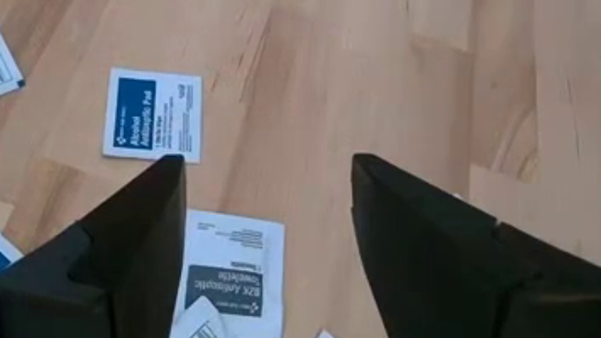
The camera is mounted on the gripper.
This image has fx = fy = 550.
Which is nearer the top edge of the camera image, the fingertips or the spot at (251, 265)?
The fingertips
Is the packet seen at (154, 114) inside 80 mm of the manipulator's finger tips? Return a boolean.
False
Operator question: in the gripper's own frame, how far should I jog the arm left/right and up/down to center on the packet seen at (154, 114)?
Left: 47 mm, down: 56 mm
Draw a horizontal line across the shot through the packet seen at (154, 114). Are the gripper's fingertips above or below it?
Below
